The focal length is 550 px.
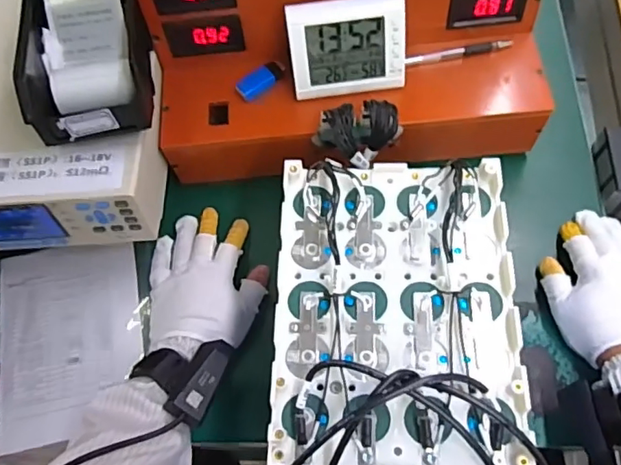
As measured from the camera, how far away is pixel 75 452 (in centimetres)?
39.4

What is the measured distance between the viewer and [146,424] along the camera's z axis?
423 mm

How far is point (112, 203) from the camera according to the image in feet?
1.637

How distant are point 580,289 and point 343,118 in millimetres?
275

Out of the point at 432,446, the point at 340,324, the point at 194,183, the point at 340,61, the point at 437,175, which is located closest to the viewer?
the point at 432,446

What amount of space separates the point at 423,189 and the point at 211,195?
27.5 cm

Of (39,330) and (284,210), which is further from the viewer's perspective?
(39,330)

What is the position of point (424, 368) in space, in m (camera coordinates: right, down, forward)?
(0.082, 0.098, 0.390)

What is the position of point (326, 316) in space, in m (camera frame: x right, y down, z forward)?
(0.012, 0.063, 0.409)

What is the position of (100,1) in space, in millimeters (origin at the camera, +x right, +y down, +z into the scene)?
(-205, -225, 541)

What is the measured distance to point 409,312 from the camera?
0.407 m

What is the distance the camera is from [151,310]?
55.7 cm

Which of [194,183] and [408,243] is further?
[194,183]

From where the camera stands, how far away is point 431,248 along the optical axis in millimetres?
429

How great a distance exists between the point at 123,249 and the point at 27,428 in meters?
0.202

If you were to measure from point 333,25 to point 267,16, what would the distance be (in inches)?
3.03

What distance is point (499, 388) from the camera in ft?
1.232

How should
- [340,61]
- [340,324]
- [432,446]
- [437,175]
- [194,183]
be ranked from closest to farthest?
[432,446] < [340,324] < [437,175] < [340,61] < [194,183]

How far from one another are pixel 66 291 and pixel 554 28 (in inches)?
26.36

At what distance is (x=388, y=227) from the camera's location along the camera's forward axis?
439mm

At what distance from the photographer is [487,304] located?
1.315 ft

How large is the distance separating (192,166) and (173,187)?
0.036 meters

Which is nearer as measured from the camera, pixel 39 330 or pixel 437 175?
pixel 437 175
